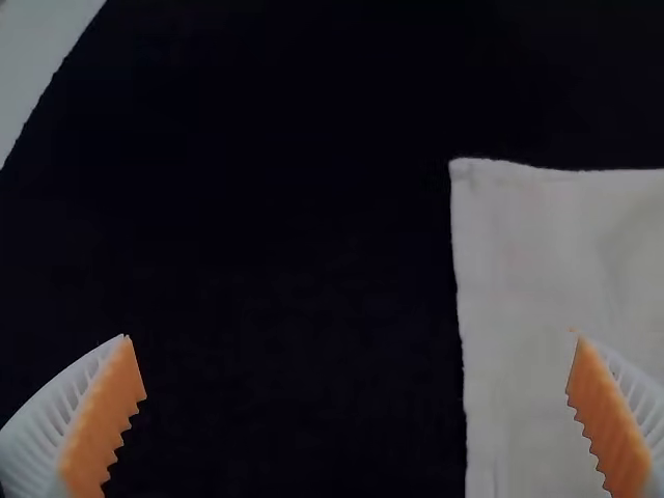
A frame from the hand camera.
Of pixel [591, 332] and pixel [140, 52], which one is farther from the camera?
Looking at pixel [140, 52] and pixel [591, 332], the one further back is pixel [140, 52].

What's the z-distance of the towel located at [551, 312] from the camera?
The distance from the camera to the towel located at [551, 312] is 28.2 cm.

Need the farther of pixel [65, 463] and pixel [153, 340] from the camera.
Between pixel [65, 463] and pixel [153, 340], the more distant from the lens is pixel [153, 340].

